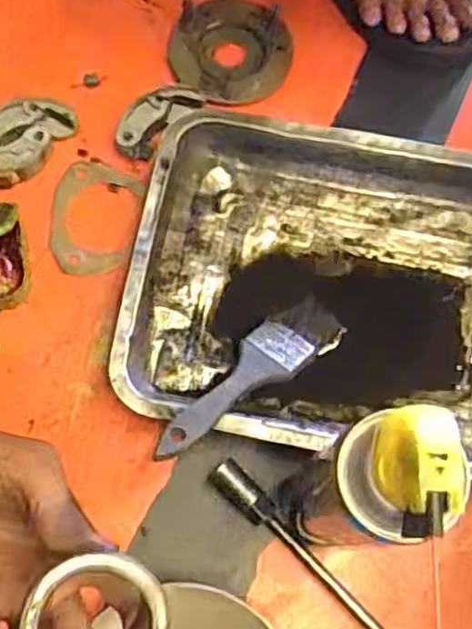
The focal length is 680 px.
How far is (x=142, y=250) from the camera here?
1.718 feet

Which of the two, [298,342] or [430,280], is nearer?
[298,342]

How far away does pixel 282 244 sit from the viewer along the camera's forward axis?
1.867 feet

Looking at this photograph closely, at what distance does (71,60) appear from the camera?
0.67m

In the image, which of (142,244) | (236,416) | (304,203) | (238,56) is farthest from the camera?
(238,56)

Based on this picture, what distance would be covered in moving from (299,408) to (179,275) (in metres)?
0.14

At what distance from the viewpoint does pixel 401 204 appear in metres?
0.58

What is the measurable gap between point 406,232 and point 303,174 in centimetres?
9.8

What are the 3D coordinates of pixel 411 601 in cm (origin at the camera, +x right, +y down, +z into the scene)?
(12.6, 20.7, 47.8)

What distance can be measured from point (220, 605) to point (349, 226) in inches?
12.55

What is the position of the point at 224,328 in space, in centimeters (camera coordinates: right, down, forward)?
(-1.0, 1.2, 53.5)

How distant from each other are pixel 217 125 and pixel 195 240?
0.10 meters

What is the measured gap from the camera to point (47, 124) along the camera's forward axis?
592mm

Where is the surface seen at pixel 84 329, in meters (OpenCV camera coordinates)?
(-0.123, 0.013, 0.545)

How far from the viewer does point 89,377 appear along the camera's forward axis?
0.53 meters

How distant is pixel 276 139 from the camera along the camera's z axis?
57.0 centimetres

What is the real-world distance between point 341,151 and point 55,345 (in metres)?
0.28

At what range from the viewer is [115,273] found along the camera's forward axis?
0.56m

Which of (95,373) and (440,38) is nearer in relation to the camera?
(95,373)

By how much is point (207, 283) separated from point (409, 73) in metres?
0.28

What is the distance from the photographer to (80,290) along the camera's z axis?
0.56 meters

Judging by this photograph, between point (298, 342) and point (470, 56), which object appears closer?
point (298, 342)

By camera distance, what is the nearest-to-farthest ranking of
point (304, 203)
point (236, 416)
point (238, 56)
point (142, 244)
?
1. point (236, 416)
2. point (142, 244)
3. point (304, 203)
4. point (238, 56)
